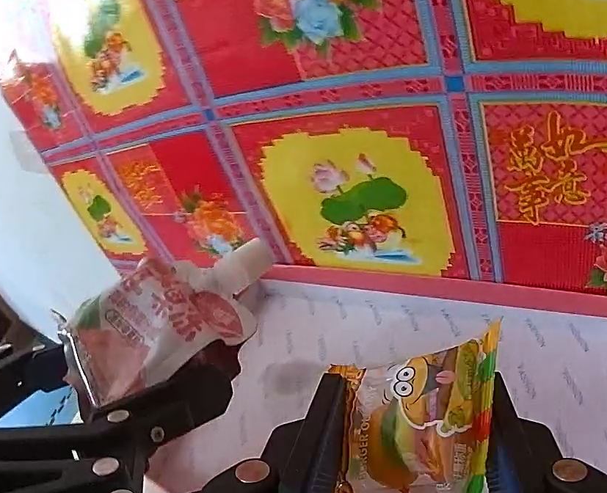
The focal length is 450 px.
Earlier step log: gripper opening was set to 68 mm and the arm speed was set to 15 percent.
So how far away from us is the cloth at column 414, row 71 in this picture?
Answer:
about 178 mm
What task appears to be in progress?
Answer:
Handling packaged snacks with grippers.
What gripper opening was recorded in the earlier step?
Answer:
The recorded gripper opening was 68 mm.
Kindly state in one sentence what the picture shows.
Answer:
The picture shows black robotic grippers with a burger-themed packet and a spouted pouch in front of a bright red and yellow floral covering.
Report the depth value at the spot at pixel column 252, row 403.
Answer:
about 279 mm
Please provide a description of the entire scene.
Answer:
Black gripper jaws hold a colourful packet printed with a cartoon burger, above a pale surface patterned with repeated lettering. To the left, a pink and white pouch with a white spout is beside another black gripper part. A red and yellow covering decorated with flowers and Chinese characters fills the background.
